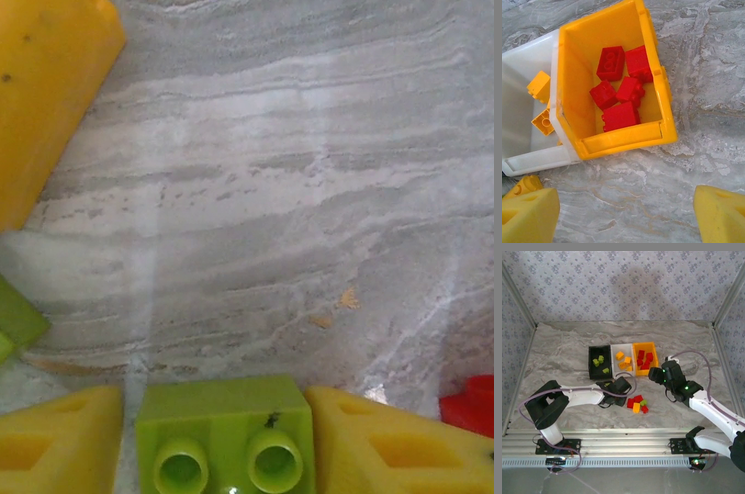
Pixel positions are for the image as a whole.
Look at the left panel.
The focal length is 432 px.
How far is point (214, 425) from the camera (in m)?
0.08
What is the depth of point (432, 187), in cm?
9.4
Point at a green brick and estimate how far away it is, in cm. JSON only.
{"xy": [224, 419], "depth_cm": 7.5}
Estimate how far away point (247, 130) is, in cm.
9.3
